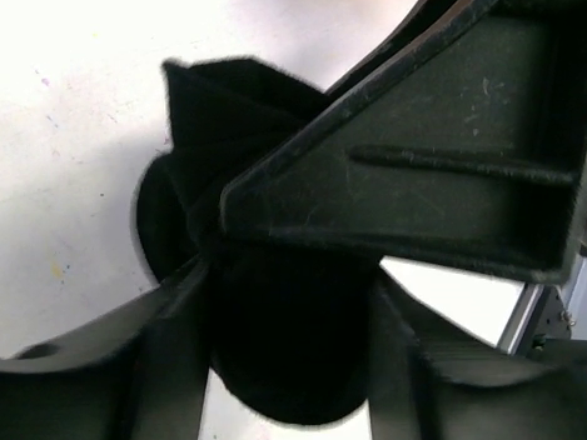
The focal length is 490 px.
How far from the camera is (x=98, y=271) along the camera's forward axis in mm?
200

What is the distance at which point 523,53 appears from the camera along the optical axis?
3.98 inches

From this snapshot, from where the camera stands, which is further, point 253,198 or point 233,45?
point 233,45

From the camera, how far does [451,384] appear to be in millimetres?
55

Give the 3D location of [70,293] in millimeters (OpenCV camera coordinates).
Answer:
(-86, 28, 192)

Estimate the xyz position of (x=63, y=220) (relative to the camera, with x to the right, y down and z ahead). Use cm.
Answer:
(-8.9, 0.0, 19.3)

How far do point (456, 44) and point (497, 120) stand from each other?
0.02 metres

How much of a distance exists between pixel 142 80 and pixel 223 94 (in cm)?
12.1

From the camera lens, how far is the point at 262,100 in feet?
0.44

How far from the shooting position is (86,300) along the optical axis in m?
0.20

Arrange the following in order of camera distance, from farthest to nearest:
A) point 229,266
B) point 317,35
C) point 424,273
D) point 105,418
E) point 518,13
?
1. point 424,273
2. point 317,35
3. point 229,266
4. point 518,13
5. point 105,418

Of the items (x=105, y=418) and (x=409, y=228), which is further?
(x=409, y=228)

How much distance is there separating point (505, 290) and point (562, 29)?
397mm

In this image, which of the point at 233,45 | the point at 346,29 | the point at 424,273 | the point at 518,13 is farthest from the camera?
the point at 424,273

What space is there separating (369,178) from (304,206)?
16 mm

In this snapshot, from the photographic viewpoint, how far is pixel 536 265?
106 mm

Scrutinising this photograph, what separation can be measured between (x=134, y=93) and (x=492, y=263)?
0.17m

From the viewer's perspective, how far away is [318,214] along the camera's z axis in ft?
0.38

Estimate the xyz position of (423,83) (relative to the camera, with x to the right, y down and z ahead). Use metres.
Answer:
(0.028, -0.030, 0.105)

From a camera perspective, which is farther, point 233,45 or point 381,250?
point 233,45

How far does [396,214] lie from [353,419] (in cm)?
21.6

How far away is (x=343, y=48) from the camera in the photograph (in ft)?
1.08

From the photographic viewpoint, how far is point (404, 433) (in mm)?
80
